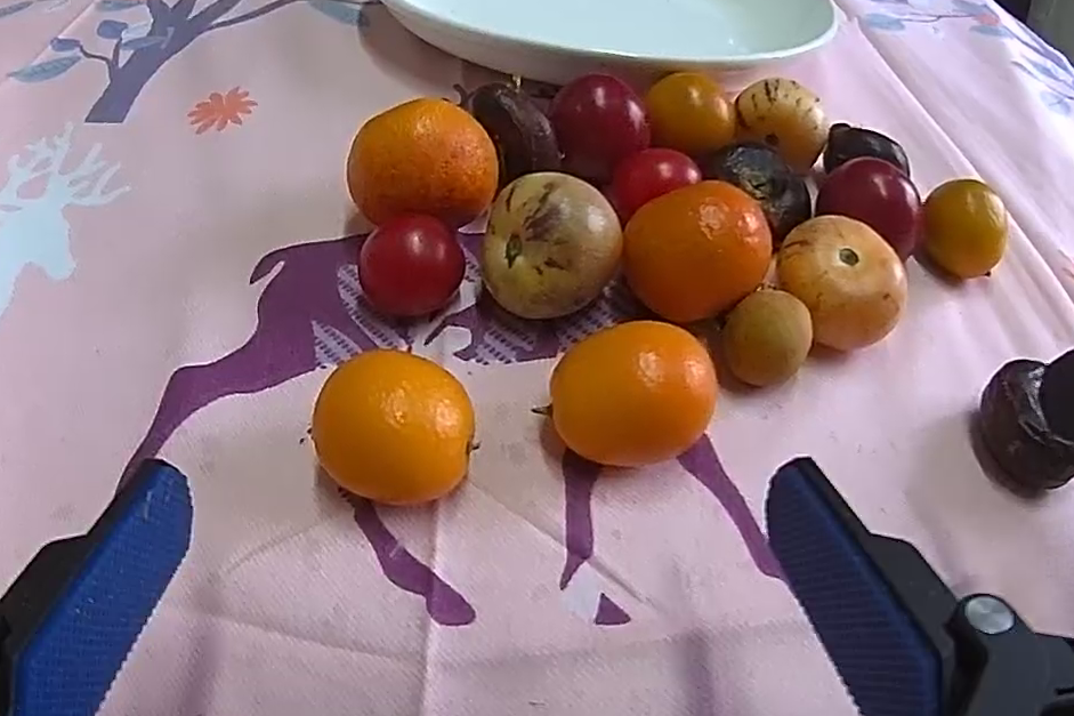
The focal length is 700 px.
- Is the red fruit at pixel (871,192) closer to the left or right edge of the photo?
- right
- Suppose the picture is spun 180°: on which side of the large orange at pixel (700,248) does the red fruit at pixel (871,192) land, left or right?
- left
- Which way should the large orange at pixel (700,248) be pushed to move it toward the nearest side edge of the photo, right or left?
- right
